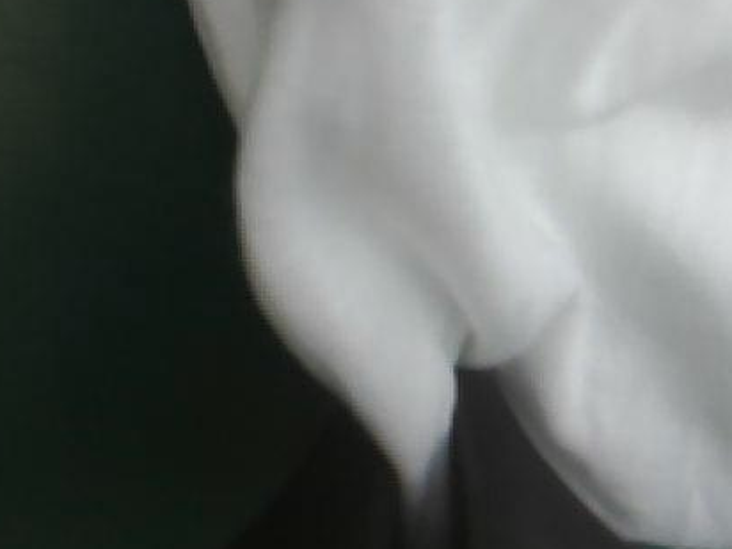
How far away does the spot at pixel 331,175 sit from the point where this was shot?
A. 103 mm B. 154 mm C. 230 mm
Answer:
A.
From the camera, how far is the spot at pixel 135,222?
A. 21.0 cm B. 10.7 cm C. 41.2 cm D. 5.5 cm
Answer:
B.
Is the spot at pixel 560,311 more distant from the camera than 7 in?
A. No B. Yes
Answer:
A.
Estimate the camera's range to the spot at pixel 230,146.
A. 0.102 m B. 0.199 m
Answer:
A.
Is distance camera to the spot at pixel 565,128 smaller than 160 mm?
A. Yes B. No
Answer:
A.
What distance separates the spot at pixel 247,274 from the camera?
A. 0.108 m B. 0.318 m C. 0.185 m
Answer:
A.
